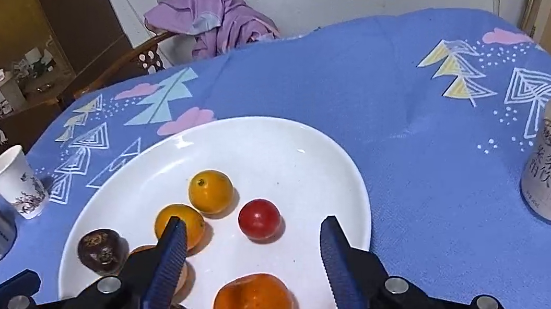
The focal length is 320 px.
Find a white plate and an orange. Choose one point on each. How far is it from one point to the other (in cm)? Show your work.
White plate: pixel (285, 162), depth ≈ 28.3 cm
Orange: pixel (210, 188), depth ≈ 25.2 cm
Gap across the image ≈ 6.5 cm
Depth gap = 28.3 - 25.2 = 3.1 cm
Distance = sqrt(gap across the image^2 + depth gap^2) = sqrt(6.5^2 + 3.1^2) = 7.2 cm
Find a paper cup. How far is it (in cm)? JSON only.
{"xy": [10, 174], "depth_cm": 31.7}
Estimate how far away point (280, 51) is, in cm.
48.2
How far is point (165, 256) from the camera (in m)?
0.093
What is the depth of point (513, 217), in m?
0.182
